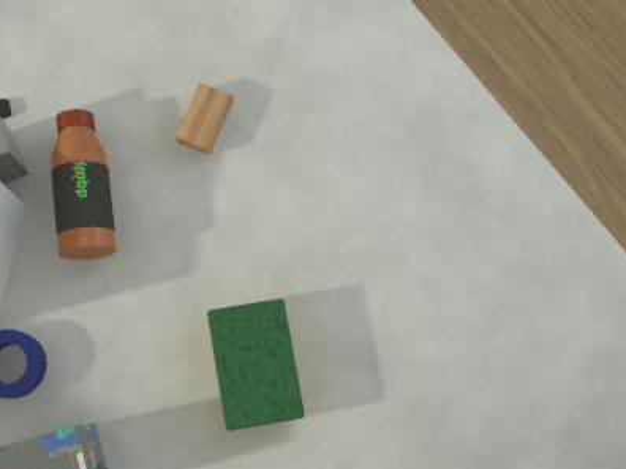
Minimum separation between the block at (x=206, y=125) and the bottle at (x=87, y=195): 58 millimetres
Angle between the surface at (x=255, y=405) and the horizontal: 0 degrees
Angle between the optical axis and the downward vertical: 15 degrees
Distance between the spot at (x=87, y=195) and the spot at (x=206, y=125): 115 millimetres
